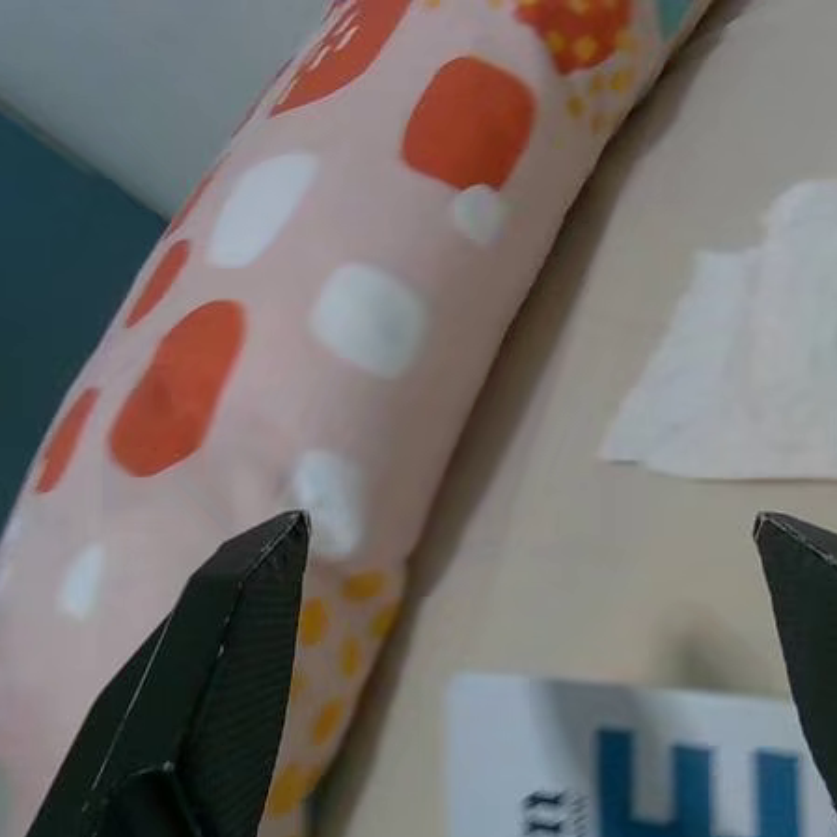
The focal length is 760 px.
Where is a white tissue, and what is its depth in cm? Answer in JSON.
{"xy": [761, 386], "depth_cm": 23.3}
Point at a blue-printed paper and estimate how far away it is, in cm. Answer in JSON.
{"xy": [588, 787], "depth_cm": 14.1}
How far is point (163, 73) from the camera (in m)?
0.902
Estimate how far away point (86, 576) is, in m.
0.251
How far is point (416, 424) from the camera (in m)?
0.262
